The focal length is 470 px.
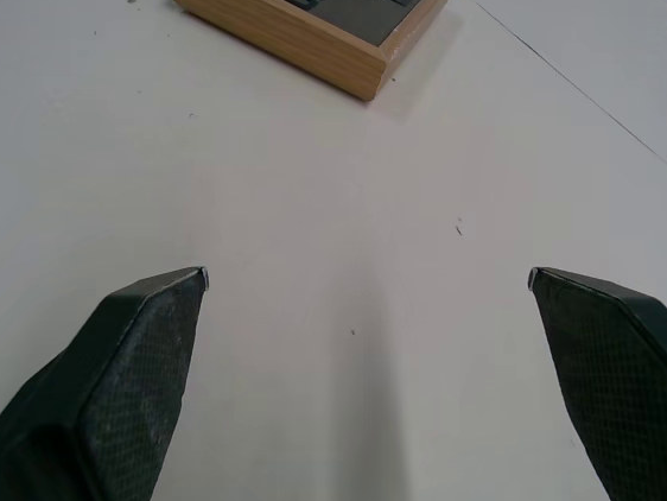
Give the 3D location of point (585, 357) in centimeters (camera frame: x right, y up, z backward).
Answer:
(4.4, -1.9, -8.0)

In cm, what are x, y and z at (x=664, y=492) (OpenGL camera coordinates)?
(4.4, -3.2, -6.1)

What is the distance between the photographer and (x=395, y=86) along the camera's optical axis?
24.4 centimetres

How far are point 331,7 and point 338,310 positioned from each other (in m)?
0.157

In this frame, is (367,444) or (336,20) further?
(336,20)

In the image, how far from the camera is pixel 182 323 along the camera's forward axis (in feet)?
0.282

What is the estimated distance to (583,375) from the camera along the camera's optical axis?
0.080m

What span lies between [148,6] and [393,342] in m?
0.194

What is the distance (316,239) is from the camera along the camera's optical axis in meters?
0.172

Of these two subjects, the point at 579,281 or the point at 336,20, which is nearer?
the point at 579,281

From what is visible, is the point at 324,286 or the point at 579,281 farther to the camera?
the point at 324,286

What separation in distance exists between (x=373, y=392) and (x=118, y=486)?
0.301 ft

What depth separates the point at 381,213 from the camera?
0.188 meters

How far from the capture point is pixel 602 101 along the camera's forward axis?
1.010 feet

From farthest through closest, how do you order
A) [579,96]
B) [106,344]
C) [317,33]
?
[579,96] > [317,33] > [106,344]

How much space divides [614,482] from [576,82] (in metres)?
0.309

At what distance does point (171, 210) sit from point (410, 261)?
0.088m

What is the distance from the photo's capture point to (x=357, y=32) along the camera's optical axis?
220 millimetres

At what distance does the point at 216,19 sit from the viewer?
22.2 centimetres

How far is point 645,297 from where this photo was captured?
0.073 meters

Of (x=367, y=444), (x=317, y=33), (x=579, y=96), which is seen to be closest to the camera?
(x=367, y=444)

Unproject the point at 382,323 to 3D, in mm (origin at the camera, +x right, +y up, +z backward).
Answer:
(17, -25, -158)

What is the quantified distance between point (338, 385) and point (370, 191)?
85 mm
